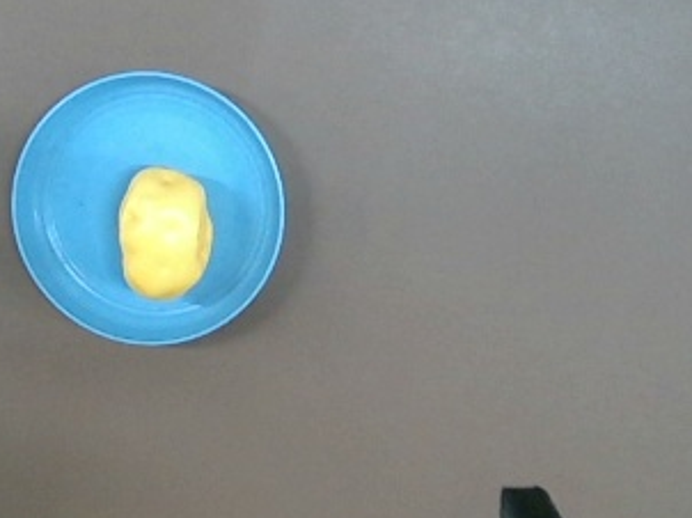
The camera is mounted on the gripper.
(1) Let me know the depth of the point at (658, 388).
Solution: roughly 68 cm
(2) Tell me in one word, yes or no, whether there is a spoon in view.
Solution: No
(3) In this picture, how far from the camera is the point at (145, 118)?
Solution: roughly 63 cm
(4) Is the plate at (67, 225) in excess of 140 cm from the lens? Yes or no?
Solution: no
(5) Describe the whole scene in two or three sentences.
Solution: A round blue plate sits on a plain grayish-brown surface, with a lumpy yellow object resting on it that looks like a potato. The rest of the surface is empty, apart from a small dark shape poking in at the bottom edge.
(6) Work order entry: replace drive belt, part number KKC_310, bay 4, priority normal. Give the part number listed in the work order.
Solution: KKC_310
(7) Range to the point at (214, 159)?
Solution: roughly 64 cm
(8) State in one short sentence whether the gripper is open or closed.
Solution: It can't be determined, as only a small dark piece that may be part of the gripper is visible.
